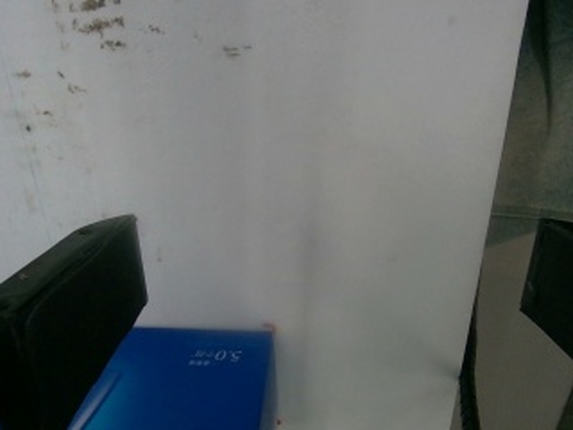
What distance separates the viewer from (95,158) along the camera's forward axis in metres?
0.25

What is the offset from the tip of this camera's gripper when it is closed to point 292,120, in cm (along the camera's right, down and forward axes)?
(-0.8, -6.4, 12.2)

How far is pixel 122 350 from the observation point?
0.903ft

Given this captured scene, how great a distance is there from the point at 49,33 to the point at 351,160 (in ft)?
0.63

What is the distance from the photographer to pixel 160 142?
24.4 cm

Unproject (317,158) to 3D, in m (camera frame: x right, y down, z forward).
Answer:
(0.020, -0.035, 0.242)

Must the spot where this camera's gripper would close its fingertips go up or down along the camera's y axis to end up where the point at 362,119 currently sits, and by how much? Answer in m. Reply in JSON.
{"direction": "up", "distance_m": 0.065}

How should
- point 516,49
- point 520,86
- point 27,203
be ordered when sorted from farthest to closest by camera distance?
point 520,86 → point 27,203 → point 516,49

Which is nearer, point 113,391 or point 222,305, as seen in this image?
point 113,391

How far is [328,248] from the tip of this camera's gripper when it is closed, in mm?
152

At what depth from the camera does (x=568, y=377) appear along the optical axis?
3.697 ft

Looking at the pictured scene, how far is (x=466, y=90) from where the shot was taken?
223 mm

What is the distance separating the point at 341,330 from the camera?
0.942ft

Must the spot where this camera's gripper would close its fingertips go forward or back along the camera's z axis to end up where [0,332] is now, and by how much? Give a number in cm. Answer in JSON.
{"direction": "back", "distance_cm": 5.6}

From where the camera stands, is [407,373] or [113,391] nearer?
[113,391]

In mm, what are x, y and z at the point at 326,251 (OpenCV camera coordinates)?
(28, 25, 265)

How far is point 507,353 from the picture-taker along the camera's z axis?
1.11 metres

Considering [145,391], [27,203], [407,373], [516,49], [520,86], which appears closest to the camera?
[516,49]

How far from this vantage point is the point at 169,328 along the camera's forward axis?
0.29 m

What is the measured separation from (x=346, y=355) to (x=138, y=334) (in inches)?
6.17

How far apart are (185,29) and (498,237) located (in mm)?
329

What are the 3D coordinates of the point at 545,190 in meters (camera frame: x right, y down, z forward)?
(0.224, -0.021, 0.330)

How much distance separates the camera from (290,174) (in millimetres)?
247

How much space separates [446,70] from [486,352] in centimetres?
112.0

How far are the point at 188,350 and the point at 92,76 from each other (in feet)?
0.61

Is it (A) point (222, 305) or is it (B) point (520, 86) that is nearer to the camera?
(A) point (222, 305)
